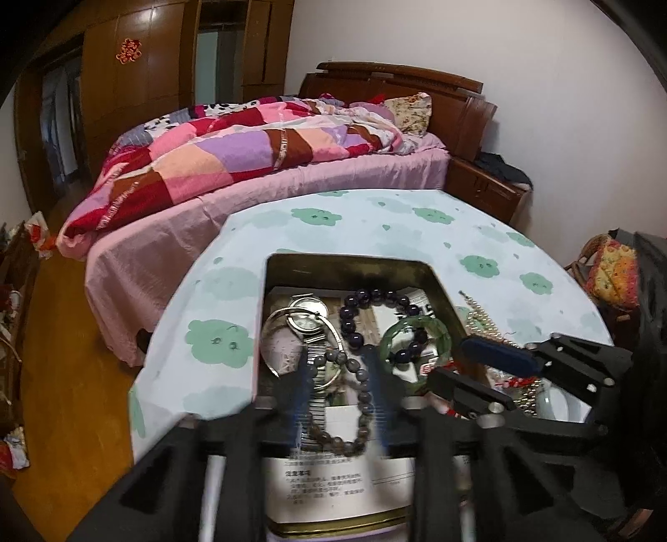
Query: Is the surface at (488, 182) farther from the camera than the surface at (354, 234)?
Result: Yes
Query: How far is the surface at (293, 430) away from the surface at (464, 141)?
Result: Approximately 186.6 cm
Query: distance from camera to the surface at (493, 101)?
Result: Approximately 119.9 cm
Query: How far is the surface at (471, 395) from where the picture was taken?
Result: Approximately 10.9 cm
Query: How far away does the surface at (293, 430) sit from the point where this was shot?
Result: Approximately 7.0 cm
Query: Which one's further back, the surface at (464, 141) or the surface at (495, 343)?
Result: The surface at (464, 141)
